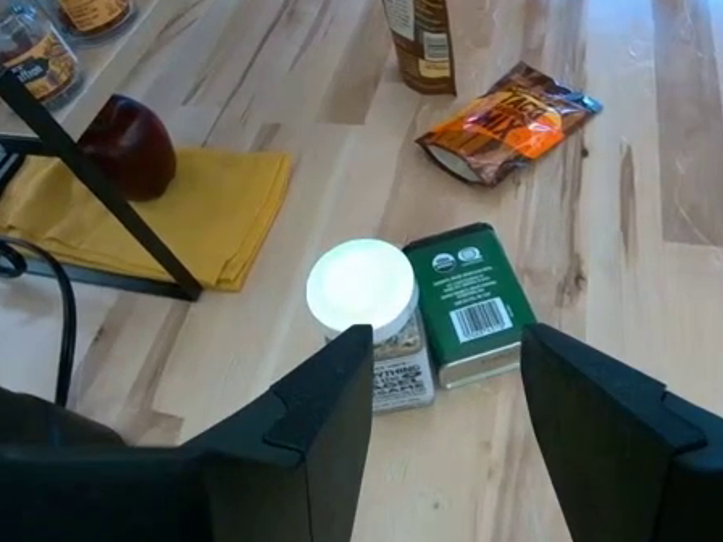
Q1. If you compare how far the green rectangular tin @ (468,304) and the dark red apple are from the gripper's fingertips, which one is farther? Return JSON.
A1. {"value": "dark red apple"}

Q2. If the goal is to move the gripper away from the yellow cloth @ (215,210), is the correct sideways direction left or right? Return JSON.
A2. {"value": "right"}

Q3. The orange-brown foil packet stays where it is. Does the yellow cloth @ (215,210) need to be moved left or right to reach it? Return JSON.
A3. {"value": "right"}

Q4. With respect to the picture, does the orange-brown foil packet head down or up to reach the green rectangular tin @ (468,304)? Return JSON.
A4. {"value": "down"}

Q5. Would a 400 mm forward shift leave the gripper's fingertips short of the orange-brown foil packet? Return JSON.
A5. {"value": false}

